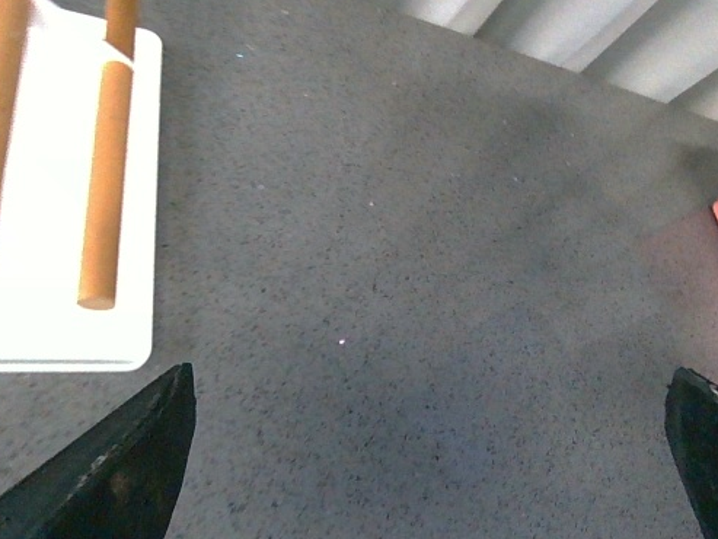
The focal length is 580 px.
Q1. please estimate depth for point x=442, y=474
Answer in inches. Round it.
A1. 15

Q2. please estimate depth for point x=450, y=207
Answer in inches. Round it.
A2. 19

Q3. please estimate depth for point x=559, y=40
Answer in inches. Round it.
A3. 25

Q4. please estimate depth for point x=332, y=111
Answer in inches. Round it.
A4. 19

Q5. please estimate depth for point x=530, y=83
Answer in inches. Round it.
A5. 25

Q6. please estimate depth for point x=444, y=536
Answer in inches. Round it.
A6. 14

